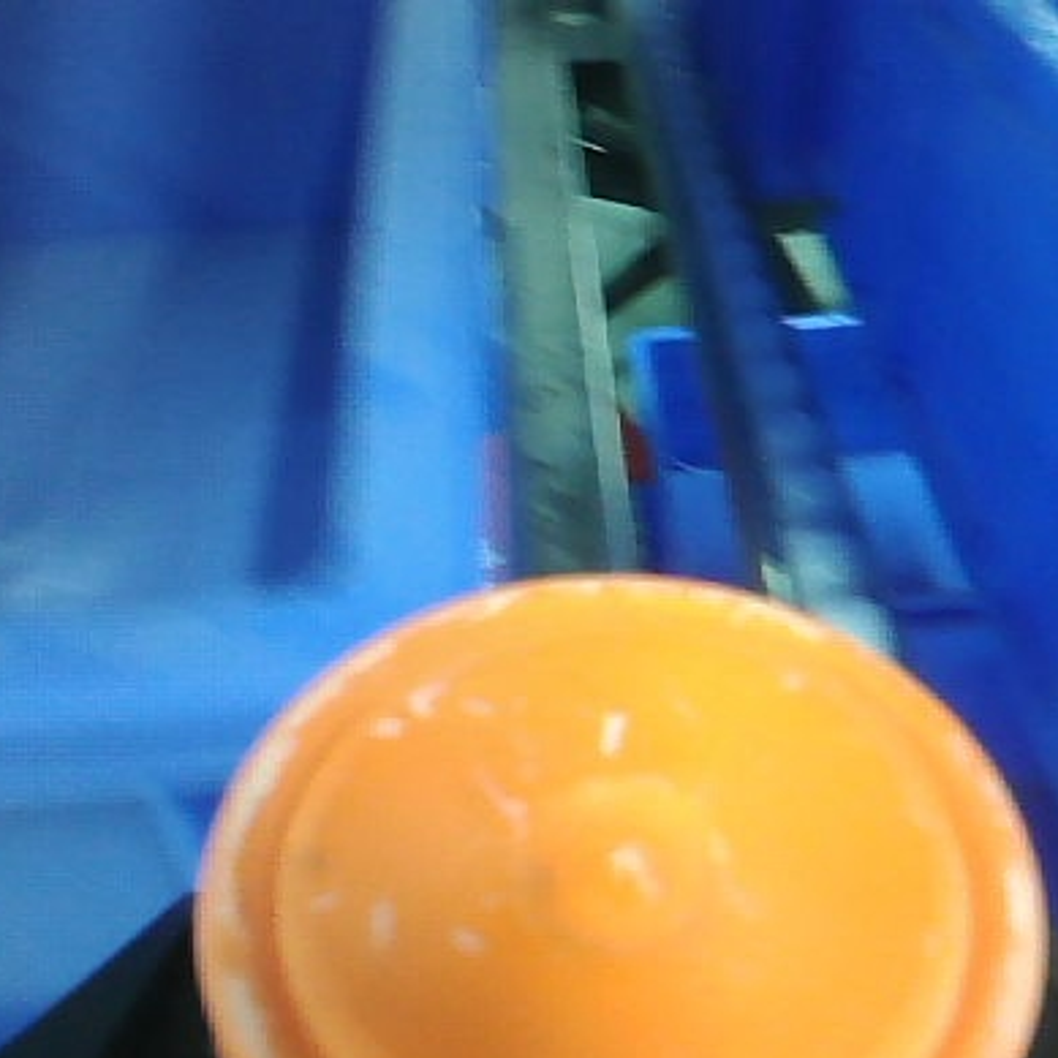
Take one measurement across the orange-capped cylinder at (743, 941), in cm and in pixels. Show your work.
True size ≈ 4.9 cm
Edge pixels: (197, 941), (1045, 941)
Size in the image = 1045 - 197 = 848 px
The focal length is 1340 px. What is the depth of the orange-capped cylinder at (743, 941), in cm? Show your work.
Depth = focal length × true size / size in the image = 1340 × 4.9 / 848 = 7.7 cm
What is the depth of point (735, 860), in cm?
7.9
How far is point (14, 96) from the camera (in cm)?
50.8
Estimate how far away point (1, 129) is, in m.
0.516
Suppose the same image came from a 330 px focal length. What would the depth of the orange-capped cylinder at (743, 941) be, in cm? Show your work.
Depth = focal length × true size / size in the image = 330 × 4.9 / 848 = 1.9 cm
